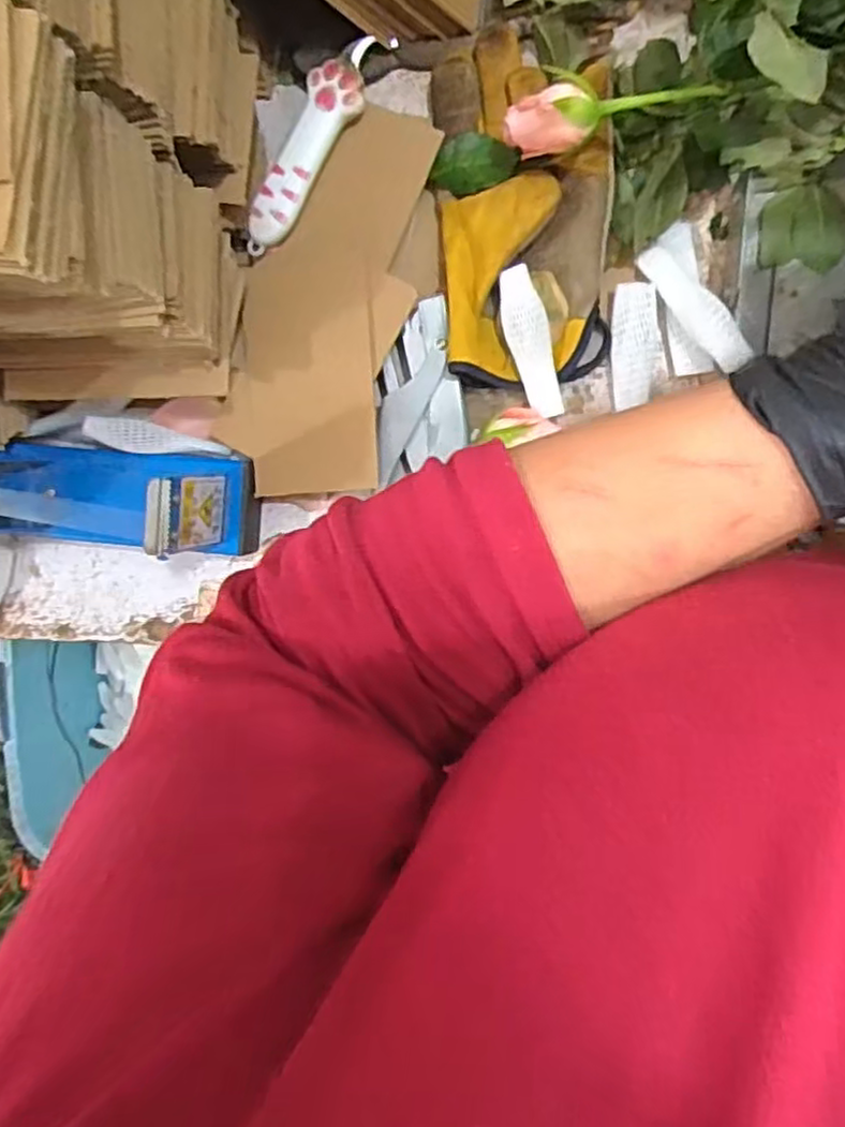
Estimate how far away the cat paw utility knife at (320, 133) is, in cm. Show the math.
Edges: (367, 35), (252, 256)
Real size parallel to the image plane ≈ 14.9 cm
Size in pixels = √((367 - 252)² + (256 - 35)²) = 249 px
Focal length ≈ 750 px
Distance from the camera = focal length × real size / size in pixels = 750 × 14.9 / 249 = 44.9 cm
